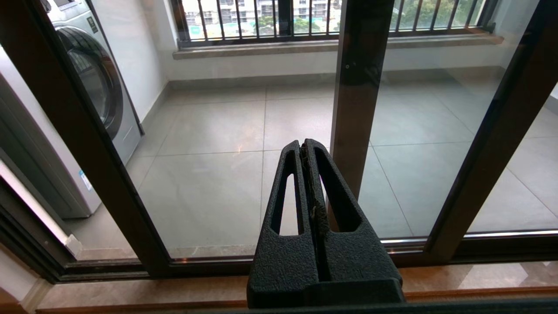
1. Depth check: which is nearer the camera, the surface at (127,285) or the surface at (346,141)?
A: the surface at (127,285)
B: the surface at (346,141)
B
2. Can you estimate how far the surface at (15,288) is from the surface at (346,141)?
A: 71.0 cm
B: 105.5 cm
B
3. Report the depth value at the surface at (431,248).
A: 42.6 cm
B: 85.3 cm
B
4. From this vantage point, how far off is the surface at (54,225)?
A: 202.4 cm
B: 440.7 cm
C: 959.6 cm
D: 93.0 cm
D
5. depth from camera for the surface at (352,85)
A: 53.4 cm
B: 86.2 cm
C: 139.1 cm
A
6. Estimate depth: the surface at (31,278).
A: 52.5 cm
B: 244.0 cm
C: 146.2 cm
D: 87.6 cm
D
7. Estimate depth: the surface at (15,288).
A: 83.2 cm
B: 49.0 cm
A
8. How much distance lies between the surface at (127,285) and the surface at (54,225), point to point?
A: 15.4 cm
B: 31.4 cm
B
